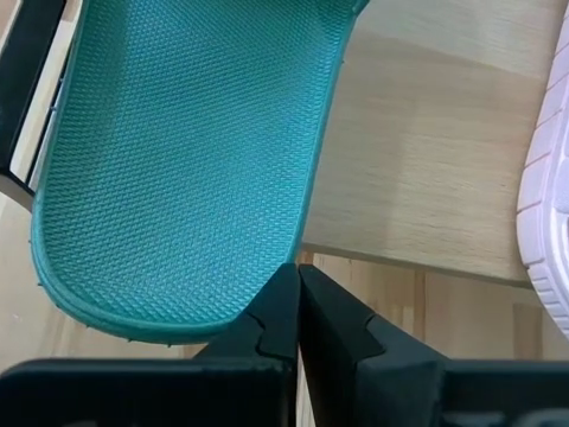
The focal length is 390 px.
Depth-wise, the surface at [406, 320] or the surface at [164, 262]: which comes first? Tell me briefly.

Should be the surface at [164, 262].

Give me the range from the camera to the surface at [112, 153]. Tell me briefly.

Looks like 10.9 centimetres.

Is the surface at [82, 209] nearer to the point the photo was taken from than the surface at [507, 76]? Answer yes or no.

Yes

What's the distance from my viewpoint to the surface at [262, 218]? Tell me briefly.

11.8 centimetres, roughly.

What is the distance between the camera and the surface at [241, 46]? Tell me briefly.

It's roughly 13.1 centimetres from the lens.

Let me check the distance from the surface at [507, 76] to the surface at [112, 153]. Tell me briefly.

Estimated: 18.8 centimetres.

